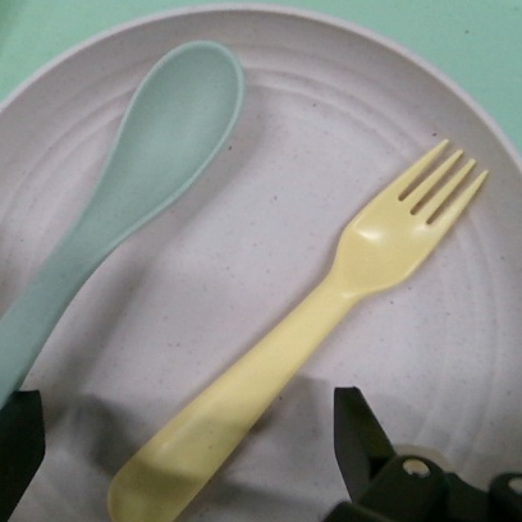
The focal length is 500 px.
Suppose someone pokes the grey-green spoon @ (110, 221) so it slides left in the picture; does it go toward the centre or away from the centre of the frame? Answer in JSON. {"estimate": "away from the centre"}
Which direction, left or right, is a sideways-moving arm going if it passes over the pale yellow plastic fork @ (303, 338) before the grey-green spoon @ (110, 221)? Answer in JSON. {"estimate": "left"}
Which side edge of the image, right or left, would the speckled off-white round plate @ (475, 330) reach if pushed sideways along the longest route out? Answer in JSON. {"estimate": "left"}
